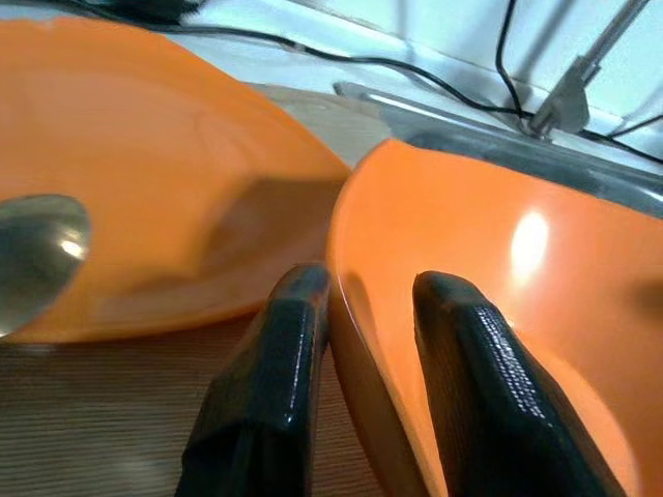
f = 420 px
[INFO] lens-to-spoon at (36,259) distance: 13.5cm
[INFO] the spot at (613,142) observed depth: 59.1cm
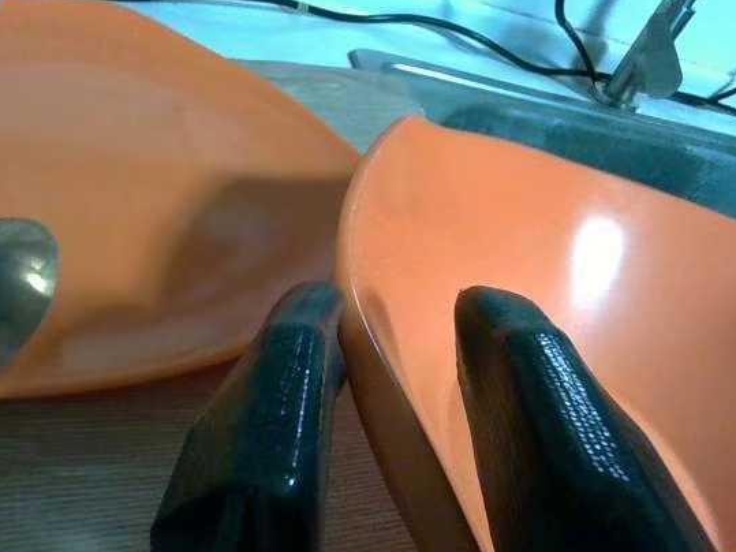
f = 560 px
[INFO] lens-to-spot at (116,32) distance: 27.5cm
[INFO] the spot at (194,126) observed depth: 25.0cm
